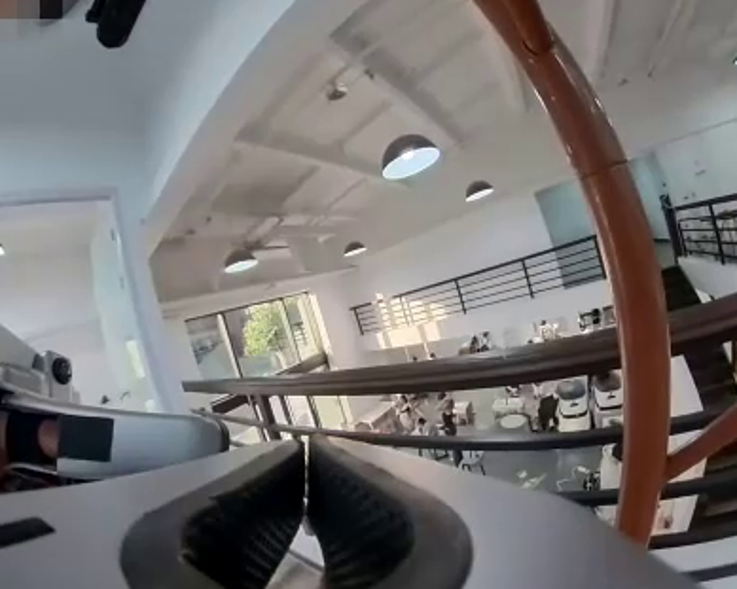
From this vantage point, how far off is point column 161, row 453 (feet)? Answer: 0.3 ft
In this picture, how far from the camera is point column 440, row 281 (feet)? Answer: 21.3 ft
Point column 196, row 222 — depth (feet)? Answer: 13.4 ft
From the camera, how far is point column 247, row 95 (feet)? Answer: 3.3 ft
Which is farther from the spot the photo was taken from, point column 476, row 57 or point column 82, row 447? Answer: Point column 476, row 57
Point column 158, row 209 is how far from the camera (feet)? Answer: 5.1 ft
